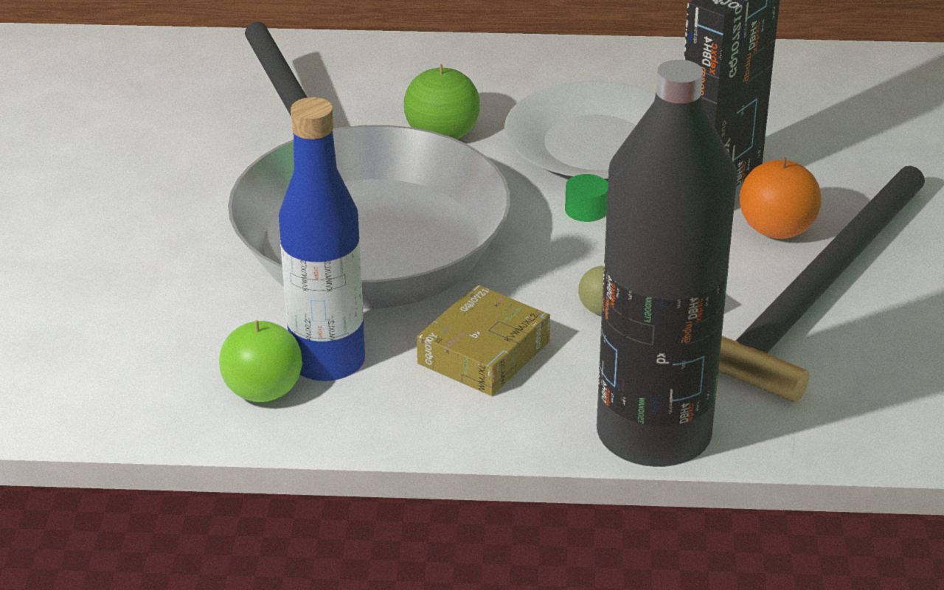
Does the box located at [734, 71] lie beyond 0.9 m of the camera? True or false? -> true
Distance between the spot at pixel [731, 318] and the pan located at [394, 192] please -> ~0.34 m
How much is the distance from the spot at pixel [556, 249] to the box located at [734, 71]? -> approx 0.22 m
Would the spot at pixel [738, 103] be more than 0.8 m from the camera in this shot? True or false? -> true
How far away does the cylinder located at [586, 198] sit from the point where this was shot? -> 1.62 m from the camera.
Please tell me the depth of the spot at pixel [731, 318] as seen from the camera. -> Estimated at 1.53 m.
